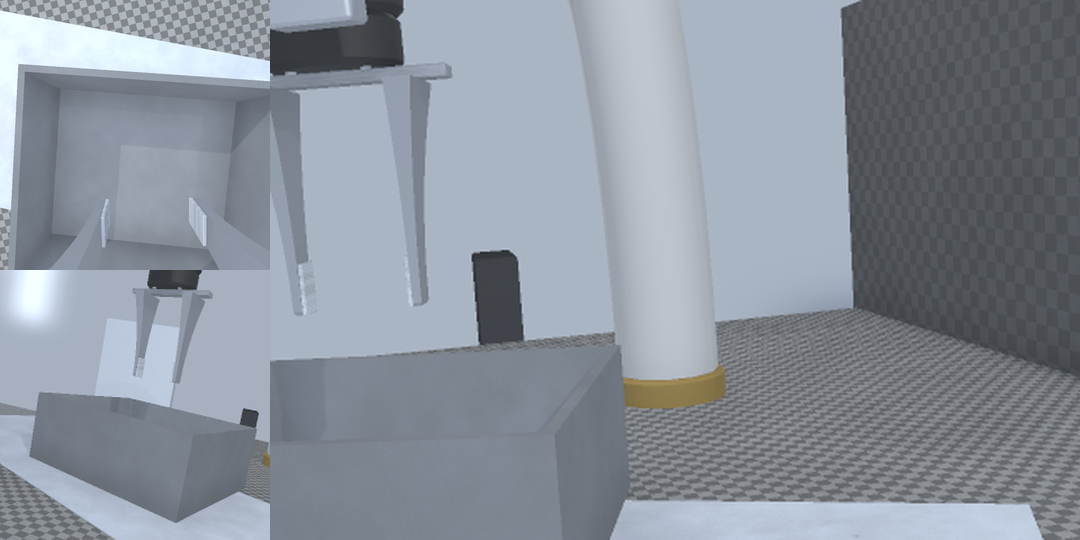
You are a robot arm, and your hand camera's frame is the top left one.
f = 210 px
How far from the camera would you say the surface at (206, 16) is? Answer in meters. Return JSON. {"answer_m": 0.240}
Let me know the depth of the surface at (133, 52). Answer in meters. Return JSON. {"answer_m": 0.241}
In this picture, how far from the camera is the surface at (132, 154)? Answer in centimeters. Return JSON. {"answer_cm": 24.3}
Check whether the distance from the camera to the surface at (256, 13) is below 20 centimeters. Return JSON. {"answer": false}
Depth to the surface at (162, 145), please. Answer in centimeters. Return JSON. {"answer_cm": 24.3}
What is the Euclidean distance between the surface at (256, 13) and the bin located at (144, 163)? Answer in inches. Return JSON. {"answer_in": 8.4}
